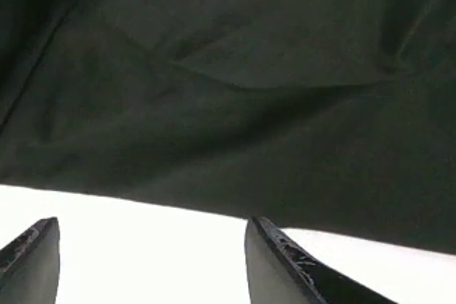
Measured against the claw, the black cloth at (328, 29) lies right.
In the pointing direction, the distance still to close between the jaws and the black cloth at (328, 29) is one hundred seven millimetres.
